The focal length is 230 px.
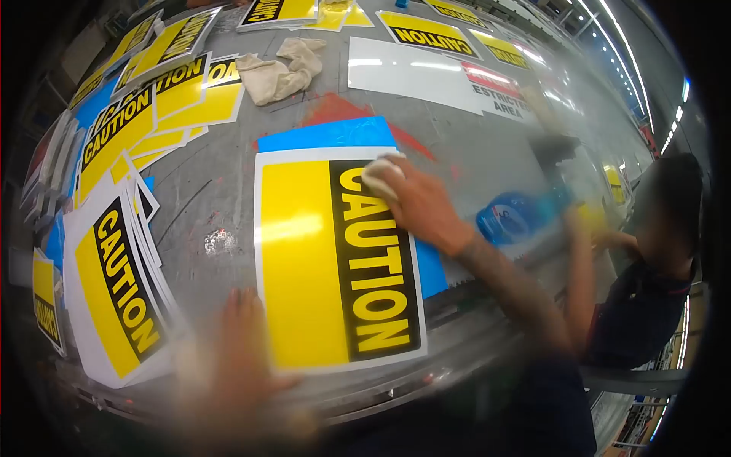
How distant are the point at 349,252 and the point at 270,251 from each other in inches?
4.67

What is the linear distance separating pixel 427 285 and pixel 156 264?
470mm

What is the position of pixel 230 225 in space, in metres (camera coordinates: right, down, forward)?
(-0.206, -0.008, 0.337)

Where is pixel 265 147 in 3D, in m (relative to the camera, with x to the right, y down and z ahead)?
(-0.165, -0.147, 0.373)

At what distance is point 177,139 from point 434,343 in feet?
2.04

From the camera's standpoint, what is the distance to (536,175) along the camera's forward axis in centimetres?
48.6

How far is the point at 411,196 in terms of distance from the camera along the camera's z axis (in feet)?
1.04

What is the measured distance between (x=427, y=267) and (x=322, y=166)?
241mm

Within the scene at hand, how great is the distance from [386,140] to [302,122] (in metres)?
0.16

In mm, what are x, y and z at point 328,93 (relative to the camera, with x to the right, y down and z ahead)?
(-64, -286, 425)

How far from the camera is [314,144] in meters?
0.39

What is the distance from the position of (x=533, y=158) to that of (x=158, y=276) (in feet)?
2.98

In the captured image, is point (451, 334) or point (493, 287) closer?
point (493, 287)

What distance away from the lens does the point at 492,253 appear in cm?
30.4

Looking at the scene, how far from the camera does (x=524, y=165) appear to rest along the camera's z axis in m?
0.48

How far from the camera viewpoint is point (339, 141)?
40.0 centimetres

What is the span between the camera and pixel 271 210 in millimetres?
345

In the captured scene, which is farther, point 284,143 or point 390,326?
point 284,143

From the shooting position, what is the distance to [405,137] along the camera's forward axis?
1.406 feet

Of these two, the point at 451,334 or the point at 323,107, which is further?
the point at 323,107

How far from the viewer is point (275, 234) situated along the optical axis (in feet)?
1.11
